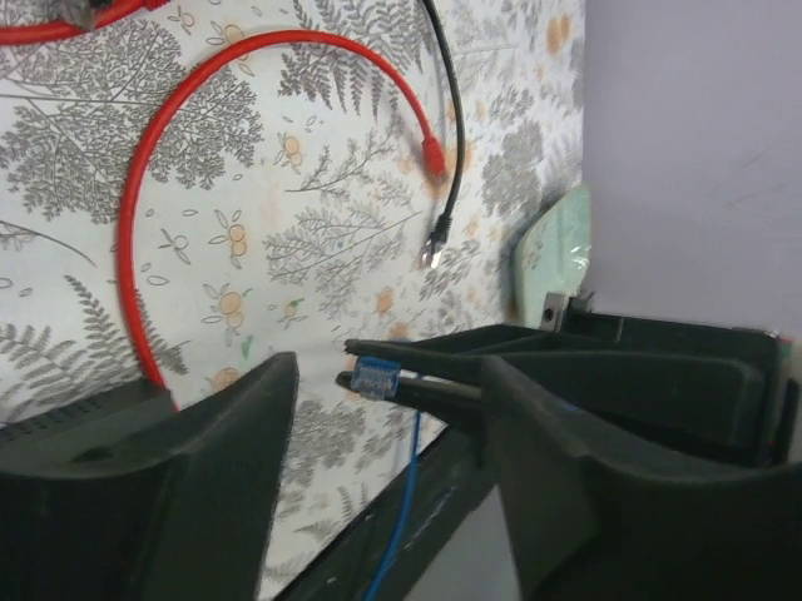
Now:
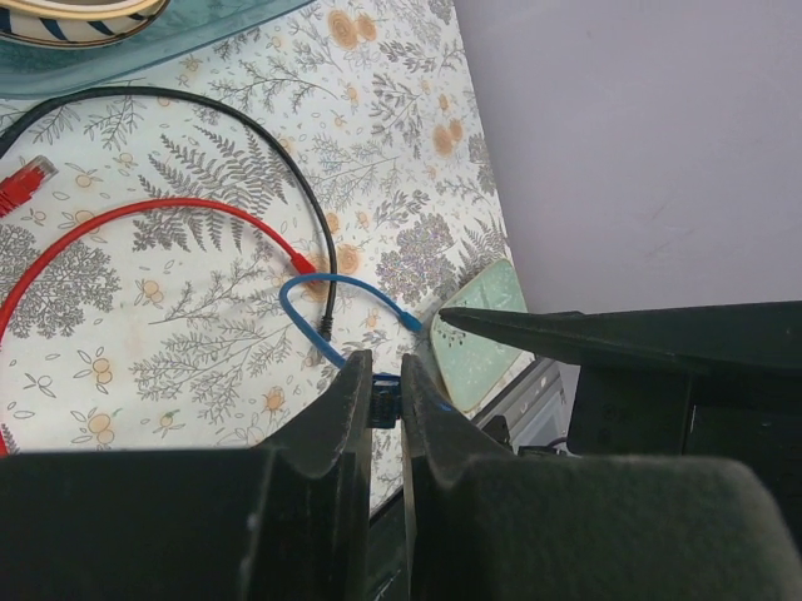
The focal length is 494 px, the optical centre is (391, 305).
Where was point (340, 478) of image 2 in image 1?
on the gripper
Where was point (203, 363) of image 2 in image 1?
[330, 249]
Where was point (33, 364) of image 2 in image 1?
[170, 219]
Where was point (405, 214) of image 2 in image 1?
[513, 115]
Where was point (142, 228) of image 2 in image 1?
[289, 66]
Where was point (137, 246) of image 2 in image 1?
[283, 88]
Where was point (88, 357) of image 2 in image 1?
[225, 220]
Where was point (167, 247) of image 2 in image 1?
[311, 97]
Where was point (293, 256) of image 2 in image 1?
[427, 139]
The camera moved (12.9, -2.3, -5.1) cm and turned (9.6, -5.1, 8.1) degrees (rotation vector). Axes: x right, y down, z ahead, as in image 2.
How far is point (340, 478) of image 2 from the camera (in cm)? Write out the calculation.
Same point in image 1: it moves with the camera, so can't triangulate
Depth ≈ 6.3 cm
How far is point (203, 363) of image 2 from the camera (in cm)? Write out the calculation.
Same point in image 1: (330, 249)
Lens distortion: small
With the camera's turn undone = (330, 249) rotated by (-9.6, 5.1, -8.1) degrees = (373, 338)
Parallax in x = 373 - 203 = 170 px
Pixels from centre = 373 - 391 = -18 px
Depth = (focal length × move right - pixels from centre × move ahead) / parallax = (494 × 12.9 - (-18) × (-5.1)) / 170 = (6372.6 - 91.8) / 170 = 6280.8 / 170 = 36.9 cm
